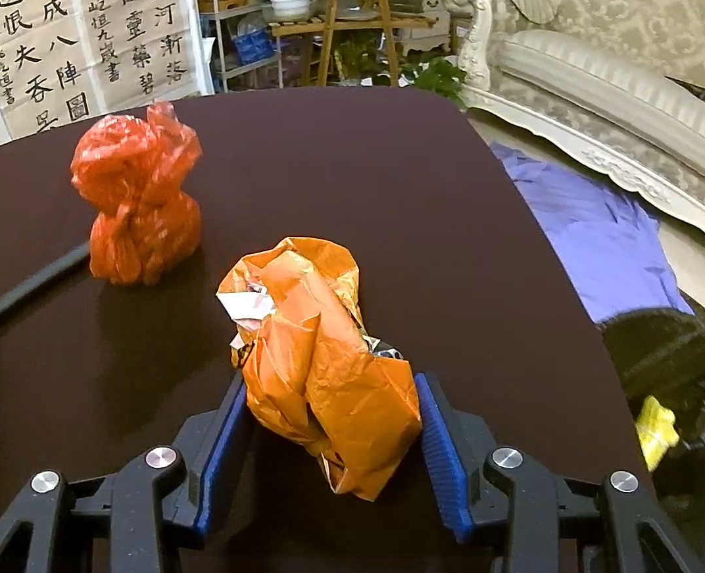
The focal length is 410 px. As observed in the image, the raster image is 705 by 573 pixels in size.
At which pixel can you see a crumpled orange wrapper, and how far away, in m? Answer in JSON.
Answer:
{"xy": [323, 356], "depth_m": 0.093}

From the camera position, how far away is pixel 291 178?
0.745 ft

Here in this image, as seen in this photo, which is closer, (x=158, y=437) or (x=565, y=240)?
(x=158, y=437)

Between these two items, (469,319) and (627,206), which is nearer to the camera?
(469,319)

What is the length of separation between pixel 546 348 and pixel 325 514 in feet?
0.347

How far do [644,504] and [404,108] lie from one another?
0.307 metres

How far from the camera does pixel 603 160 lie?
126.2 cm

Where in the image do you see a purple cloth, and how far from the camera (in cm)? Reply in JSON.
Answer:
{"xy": [592, 231], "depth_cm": 115.3}

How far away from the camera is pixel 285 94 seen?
31.6cm

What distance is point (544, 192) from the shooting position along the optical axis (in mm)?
1287

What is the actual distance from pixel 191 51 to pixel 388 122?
3.482ft

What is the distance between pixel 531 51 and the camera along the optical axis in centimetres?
121.4

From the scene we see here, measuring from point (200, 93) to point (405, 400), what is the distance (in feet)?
4.254

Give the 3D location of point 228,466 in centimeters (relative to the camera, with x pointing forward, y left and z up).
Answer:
(8.1, 2.7, -4.0)

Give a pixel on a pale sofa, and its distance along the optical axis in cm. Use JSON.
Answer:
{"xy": [645, 74], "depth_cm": 104.0}

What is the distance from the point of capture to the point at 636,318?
248 mm

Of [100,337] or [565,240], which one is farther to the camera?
[565,240]

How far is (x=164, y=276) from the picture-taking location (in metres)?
0.173

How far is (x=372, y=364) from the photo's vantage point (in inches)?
3.65

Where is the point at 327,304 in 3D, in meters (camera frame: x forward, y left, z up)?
(0.097, 0.006, -0.004)
